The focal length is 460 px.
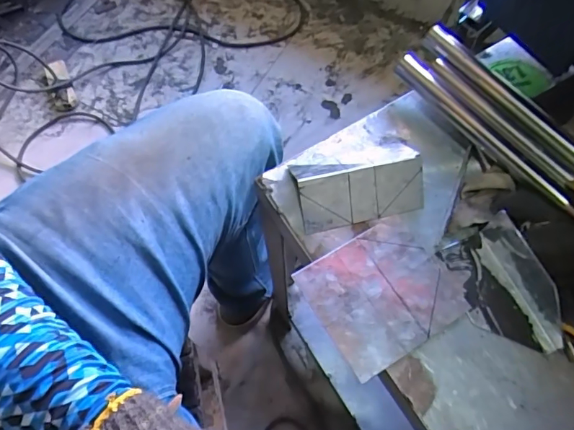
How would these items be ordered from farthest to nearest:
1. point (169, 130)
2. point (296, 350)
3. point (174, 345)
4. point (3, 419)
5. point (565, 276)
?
1. point (296, 350)
2. point (169, 130)
3. point (174, 345)
4. point (565, 276)
5. point (3, 419)

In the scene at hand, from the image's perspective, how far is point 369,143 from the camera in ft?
1.307

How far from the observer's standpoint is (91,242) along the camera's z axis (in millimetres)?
368

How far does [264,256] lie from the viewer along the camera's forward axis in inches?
25.28

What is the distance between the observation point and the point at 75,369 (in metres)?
0.241

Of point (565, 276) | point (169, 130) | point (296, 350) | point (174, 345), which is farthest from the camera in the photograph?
point (296, 350)

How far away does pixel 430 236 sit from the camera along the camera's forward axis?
0.362 meters

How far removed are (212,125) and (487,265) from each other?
26.5 cm

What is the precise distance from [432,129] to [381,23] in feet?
2.811

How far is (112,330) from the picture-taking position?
1.120 feet

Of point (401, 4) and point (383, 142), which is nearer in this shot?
point (383, 142)

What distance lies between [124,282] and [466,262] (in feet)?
0.881

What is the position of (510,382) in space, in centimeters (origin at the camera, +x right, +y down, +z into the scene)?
(15.6, 11.7, 31.8)

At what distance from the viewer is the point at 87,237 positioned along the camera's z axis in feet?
1.213

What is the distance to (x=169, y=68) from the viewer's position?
1.087 meters

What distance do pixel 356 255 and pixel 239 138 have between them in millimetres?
161

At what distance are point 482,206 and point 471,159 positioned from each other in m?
0.046

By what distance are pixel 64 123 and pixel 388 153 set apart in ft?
2.867

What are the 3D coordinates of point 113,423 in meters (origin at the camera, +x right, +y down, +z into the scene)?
(-0.085, 0.102, 0.224)

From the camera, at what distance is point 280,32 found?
112.1 cm

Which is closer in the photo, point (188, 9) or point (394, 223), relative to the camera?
point (394, 223)

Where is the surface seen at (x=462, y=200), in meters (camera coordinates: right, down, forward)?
(0.142, -0.012, 0.369)

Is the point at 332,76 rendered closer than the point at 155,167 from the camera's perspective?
No
